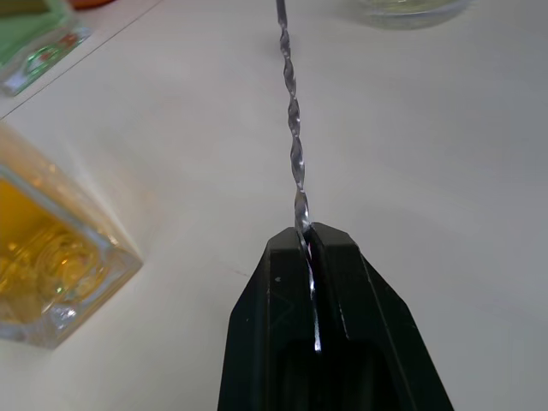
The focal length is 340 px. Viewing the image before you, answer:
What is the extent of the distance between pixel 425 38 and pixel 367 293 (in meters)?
0.19

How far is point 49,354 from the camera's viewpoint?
14.3 cm

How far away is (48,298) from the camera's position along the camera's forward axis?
14.5 cm

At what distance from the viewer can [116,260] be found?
146mm

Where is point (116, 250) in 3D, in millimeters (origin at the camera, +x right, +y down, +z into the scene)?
(-68, 20, 144)

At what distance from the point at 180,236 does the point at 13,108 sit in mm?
231

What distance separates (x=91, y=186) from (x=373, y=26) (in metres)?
0.20

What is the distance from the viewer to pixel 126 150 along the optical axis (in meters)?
0.21

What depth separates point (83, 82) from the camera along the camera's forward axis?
27.4 cm

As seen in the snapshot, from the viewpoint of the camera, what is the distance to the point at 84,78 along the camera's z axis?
0.28 meters

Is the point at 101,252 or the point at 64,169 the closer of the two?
the point at 101,252

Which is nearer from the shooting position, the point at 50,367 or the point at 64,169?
the point at 50,367

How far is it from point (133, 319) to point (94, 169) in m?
0.11

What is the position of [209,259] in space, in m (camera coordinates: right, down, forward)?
(-0.029, 0.025, 0.150)

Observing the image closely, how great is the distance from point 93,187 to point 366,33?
19.3 cm

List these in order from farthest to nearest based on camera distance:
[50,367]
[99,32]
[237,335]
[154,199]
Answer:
[99,32] → [154,199] → [50,367] → [237,335]

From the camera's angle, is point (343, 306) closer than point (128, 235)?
Yes

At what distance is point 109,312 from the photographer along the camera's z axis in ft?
0.49

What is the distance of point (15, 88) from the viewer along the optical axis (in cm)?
27.9

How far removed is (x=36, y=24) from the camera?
0.28 meters

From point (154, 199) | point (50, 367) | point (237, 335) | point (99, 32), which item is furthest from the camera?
point (99, 32)

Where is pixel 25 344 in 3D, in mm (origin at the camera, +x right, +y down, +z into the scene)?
(-111, 62, 148)

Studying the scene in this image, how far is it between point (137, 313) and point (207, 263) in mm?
37
